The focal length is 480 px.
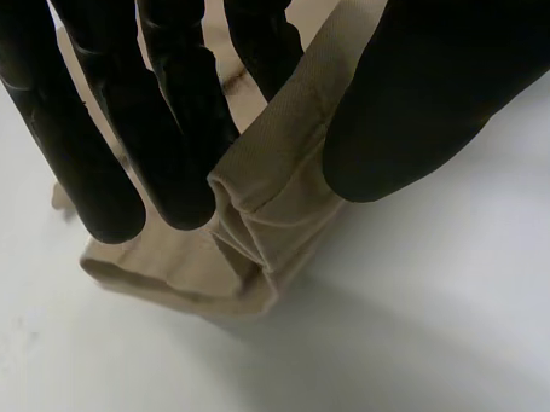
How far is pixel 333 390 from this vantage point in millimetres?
213

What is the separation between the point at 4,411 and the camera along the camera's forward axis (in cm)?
27.5

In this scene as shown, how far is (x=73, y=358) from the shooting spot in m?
0.277

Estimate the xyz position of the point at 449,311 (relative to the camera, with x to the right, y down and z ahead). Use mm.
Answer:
(78, 48, 217)

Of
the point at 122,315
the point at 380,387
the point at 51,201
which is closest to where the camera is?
the point at 380,387

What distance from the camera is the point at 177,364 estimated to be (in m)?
0.248

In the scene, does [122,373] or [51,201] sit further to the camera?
[51,201]

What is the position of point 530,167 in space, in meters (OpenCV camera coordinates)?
(0.124, -0.019, 0.242)

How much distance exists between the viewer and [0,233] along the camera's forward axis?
0.387 meters

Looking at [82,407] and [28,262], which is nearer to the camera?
[82,407]

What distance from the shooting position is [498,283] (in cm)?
21.7

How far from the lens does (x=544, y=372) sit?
192 mm

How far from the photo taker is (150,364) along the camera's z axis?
25.4 cm

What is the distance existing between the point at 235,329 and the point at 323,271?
0.183 ft

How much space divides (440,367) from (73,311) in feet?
0.737

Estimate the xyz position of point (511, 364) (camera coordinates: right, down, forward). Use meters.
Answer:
(0.097, 0.065, 0.198)

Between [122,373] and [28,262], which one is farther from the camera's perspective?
[28,262]

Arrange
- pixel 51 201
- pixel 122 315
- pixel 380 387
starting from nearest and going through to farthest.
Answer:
pixel 380 387 < pixel 122 315 < pixel 51 201

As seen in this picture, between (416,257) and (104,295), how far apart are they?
19.1cm

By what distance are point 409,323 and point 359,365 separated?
30 millimetres

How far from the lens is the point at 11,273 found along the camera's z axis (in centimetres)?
34.9

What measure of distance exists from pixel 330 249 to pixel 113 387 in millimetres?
143

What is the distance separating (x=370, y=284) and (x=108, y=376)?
156 millimetres
